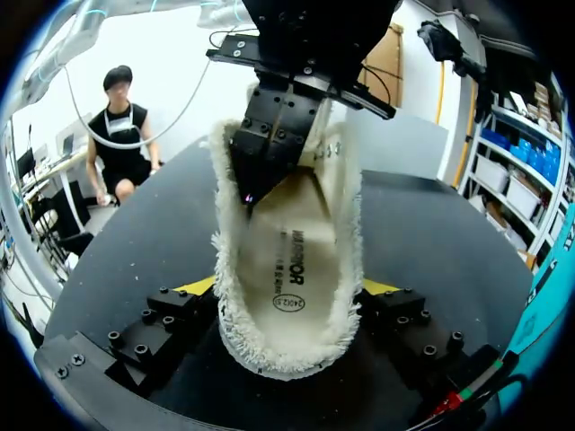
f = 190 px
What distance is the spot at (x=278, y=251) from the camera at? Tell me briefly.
The camera is 5.0 inches from the spot at (x=278, y=251).
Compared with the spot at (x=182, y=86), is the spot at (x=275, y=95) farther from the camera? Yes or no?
No
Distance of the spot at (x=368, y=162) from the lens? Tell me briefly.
I'd say 13.9 inches.
